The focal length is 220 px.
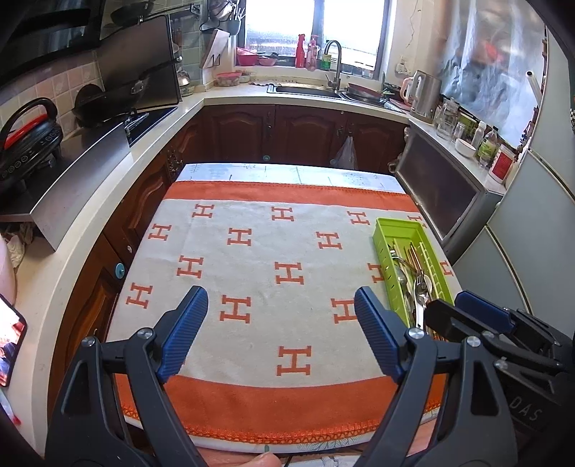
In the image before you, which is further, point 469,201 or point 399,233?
point 469,201

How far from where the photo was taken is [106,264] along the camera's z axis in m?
0.358

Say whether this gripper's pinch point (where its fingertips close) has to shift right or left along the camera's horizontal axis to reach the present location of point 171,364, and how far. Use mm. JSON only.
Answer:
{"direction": "left", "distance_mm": 44}

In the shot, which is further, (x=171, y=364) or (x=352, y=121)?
(x=352, y=121)

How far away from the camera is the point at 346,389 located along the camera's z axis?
234mm

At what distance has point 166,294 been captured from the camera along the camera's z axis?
0.320m

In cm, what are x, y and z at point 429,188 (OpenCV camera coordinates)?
(69.5, -17.3, 85.7)

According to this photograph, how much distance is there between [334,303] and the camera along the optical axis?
1.099 feet

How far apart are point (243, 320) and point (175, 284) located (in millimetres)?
132

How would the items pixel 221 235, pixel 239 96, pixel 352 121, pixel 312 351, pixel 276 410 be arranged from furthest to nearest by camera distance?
pixel 352 121 → pixel 239 96 → pixel 221 235 → pixel 312 351 → pixel 276 410

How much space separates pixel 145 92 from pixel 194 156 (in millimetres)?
408

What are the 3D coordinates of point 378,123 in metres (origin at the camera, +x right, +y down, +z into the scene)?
(0.515, -0.541, 0.999)

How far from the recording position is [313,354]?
0.274m

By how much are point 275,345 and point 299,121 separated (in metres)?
0.998

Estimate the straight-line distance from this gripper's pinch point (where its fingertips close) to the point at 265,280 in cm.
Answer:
23.7

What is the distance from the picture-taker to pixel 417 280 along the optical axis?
1.102 feet

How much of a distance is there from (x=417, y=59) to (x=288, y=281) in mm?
1791

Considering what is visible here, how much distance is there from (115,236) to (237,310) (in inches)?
13.02

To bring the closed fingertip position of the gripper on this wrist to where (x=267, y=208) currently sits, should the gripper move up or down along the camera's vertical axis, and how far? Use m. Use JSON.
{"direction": "up", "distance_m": 0.073}

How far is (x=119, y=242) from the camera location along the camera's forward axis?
1.344 ft

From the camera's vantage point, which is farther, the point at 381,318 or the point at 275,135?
the point at 275,135

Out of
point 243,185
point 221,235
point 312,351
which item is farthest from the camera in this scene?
point 243,185

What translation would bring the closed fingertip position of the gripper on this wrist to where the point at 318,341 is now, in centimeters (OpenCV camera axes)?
(5.4, 13.5, 15.8)

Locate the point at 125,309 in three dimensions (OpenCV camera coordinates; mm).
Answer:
(-262, 142, 284)

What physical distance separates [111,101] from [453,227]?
4.334 feet

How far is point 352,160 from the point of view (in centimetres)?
110.9

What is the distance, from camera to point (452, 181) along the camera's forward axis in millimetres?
706
